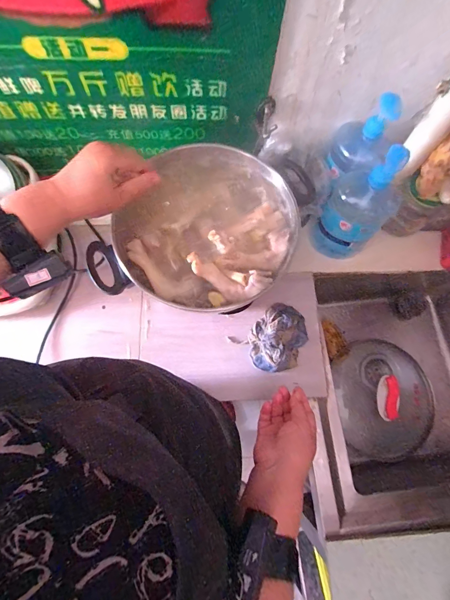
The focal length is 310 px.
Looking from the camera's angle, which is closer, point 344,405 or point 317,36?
point 317,36

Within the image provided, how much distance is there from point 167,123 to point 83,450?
59.0 cm

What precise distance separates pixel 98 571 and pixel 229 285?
417mm

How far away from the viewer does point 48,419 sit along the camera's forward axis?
0.227 m

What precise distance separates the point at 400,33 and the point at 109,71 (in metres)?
0.451

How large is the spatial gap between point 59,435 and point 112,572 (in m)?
0.092

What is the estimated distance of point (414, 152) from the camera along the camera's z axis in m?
0.562

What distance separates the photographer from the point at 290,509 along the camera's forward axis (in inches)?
13.62

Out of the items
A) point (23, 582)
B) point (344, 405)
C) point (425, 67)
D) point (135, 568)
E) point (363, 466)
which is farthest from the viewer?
point (344, 405)

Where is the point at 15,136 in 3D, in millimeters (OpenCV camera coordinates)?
(-422, -330, 625)

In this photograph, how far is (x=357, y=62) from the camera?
49.9cm

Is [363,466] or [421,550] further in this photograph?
[363,466]

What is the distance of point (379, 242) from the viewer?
741mm

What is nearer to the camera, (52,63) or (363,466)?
(52,63)

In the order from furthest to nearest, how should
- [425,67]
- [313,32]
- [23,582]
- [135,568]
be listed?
[425,67]
[313,32]
[135,568]
[23,582]

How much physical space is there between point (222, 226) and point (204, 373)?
11.90 inches

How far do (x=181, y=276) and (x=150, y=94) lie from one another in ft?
1.066

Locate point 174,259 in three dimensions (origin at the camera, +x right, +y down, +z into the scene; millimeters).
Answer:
(-90, -72, 553)

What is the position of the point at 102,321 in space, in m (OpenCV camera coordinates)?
(-0.265, 0.047, 0.675)

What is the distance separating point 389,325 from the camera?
95.0 centimetres

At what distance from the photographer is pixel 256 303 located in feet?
2.231

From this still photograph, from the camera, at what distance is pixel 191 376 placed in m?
0.650

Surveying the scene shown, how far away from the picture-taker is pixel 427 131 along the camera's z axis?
1.731 feet
